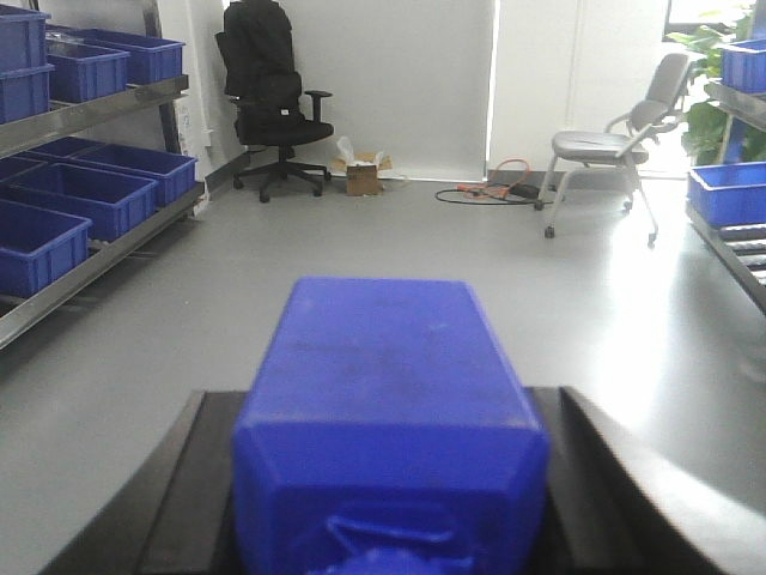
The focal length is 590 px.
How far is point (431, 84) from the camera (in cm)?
367.1
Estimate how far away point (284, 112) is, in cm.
354.9
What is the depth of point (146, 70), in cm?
250.5
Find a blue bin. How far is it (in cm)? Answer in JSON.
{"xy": [389, 431], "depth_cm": 7.4}
